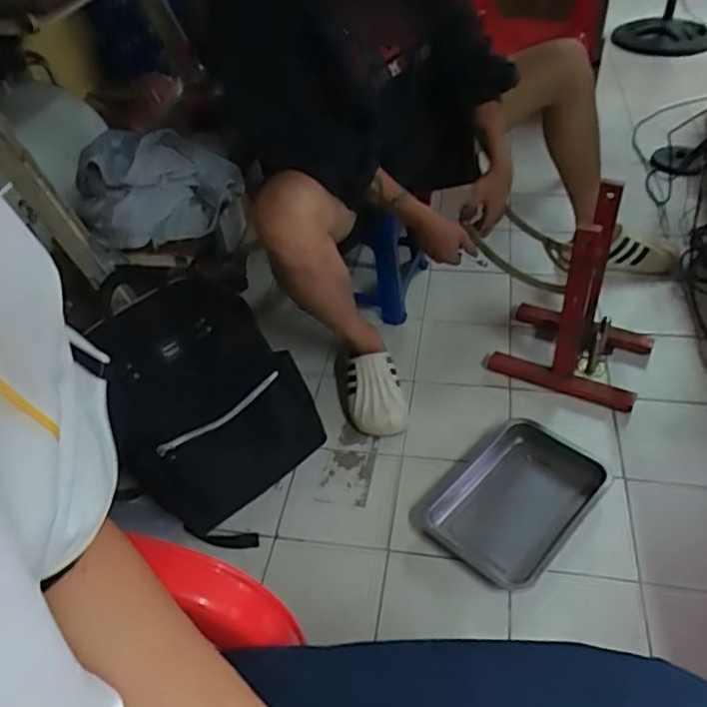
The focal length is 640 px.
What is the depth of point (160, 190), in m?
0.988
